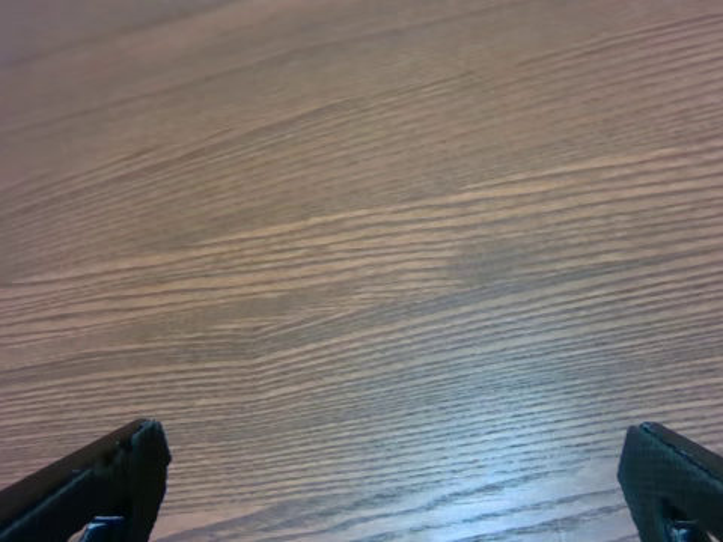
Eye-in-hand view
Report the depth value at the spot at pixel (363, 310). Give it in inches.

10.0 inches

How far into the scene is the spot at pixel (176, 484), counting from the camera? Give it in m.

0.228 metres

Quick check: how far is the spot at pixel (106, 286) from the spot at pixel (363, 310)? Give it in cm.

17.8 centimetres

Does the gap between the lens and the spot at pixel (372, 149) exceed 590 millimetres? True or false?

False

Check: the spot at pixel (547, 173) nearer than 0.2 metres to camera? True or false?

False

